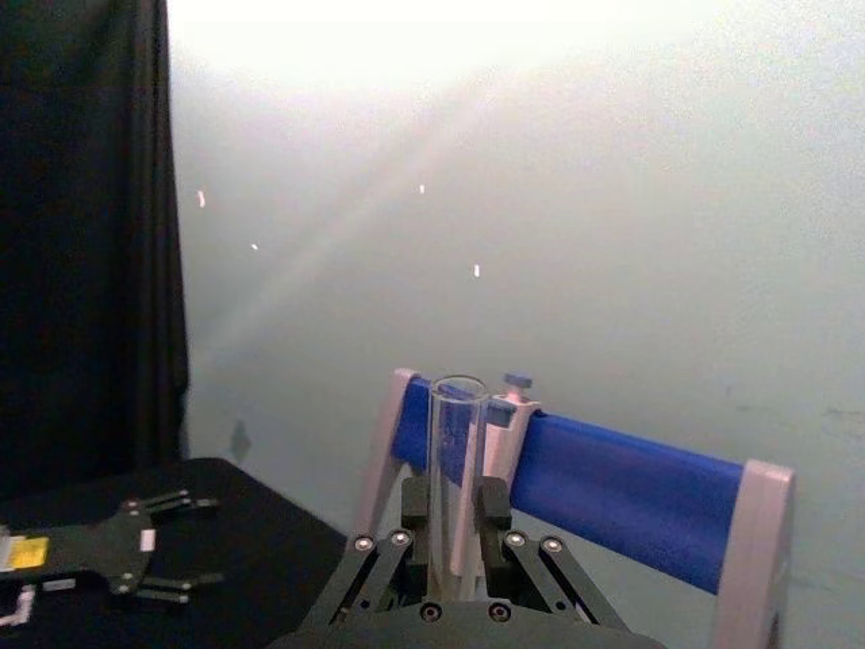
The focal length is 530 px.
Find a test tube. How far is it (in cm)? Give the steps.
Location: (464, 463)
Opposite edges: (429, 486), (475, 489)
Apparent size = sqrt((475 - 429)**2 + (489 - 486)**2) = 46 px
Actual size ~ 1.3 cm
Depth = focal length * actual size / apparent size = 530 * 1.3 / 46 = 15.0 cm
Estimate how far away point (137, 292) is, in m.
0.972
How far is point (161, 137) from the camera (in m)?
0.972
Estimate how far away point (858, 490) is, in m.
0.335
